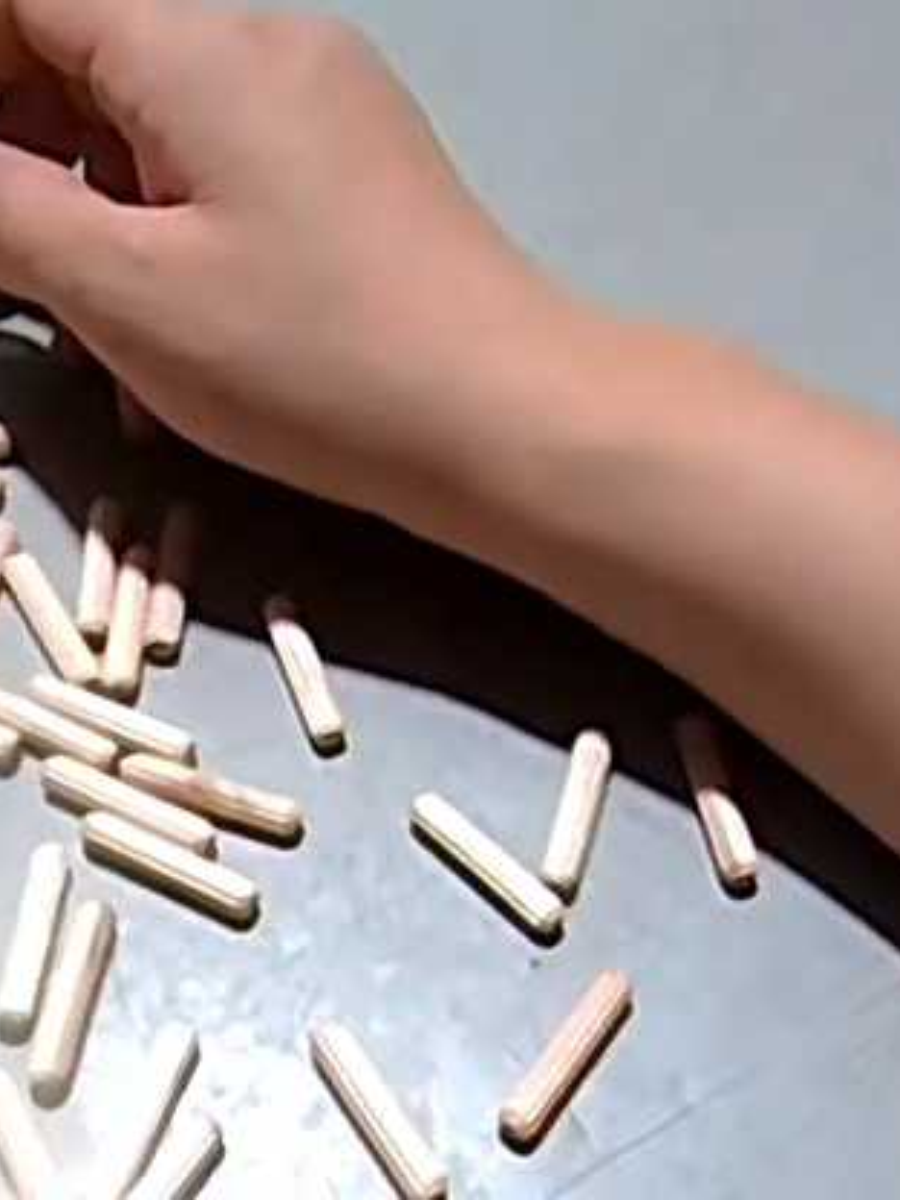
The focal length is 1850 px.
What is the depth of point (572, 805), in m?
0.28
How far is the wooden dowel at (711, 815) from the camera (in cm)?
28.7
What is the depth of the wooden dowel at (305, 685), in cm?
30.1
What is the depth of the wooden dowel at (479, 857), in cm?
28.2
